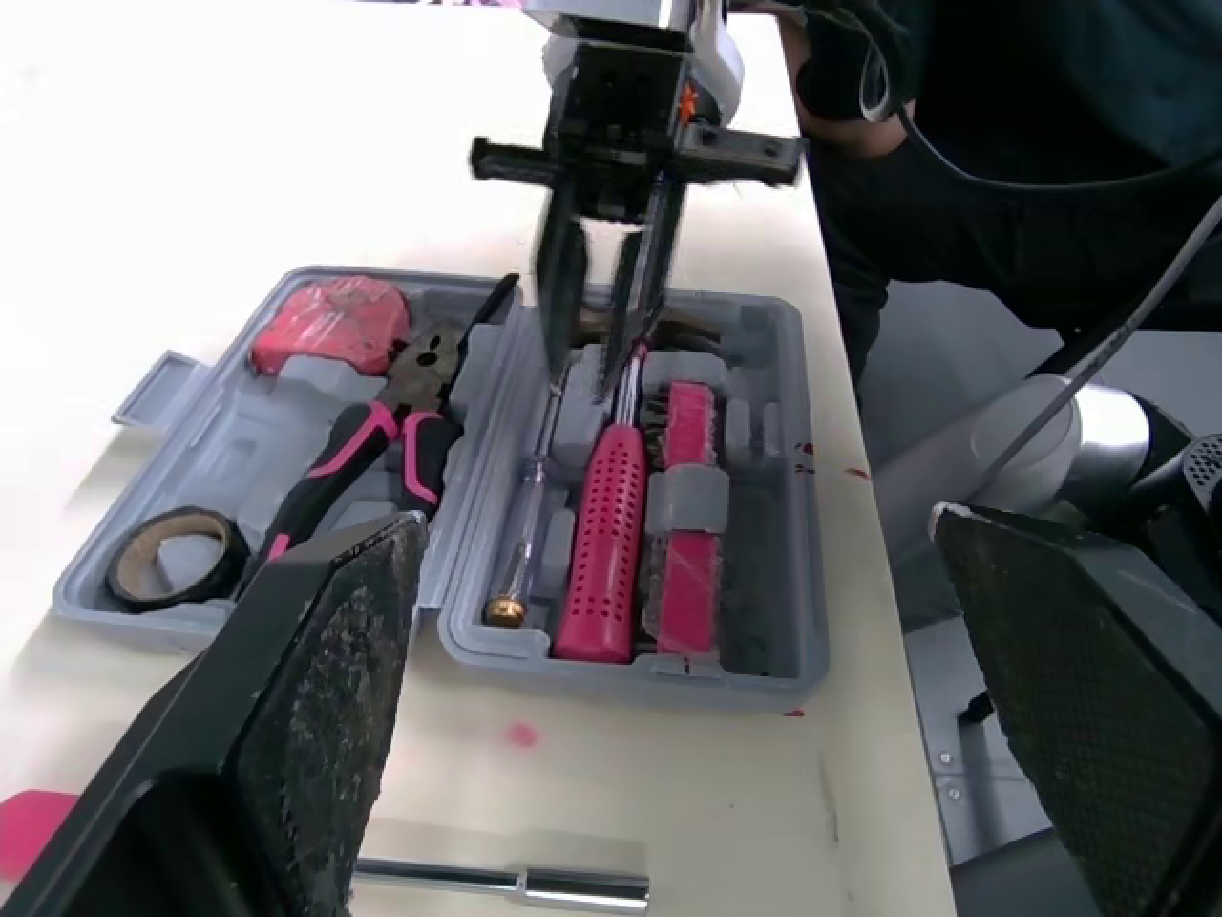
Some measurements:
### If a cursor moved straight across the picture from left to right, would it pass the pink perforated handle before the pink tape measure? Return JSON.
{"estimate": "no"}

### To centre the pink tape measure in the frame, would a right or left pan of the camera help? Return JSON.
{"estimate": "left"}

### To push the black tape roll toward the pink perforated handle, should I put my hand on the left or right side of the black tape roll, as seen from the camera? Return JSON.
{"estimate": "left"}

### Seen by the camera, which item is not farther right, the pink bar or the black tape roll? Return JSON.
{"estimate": "the black tape roll"}

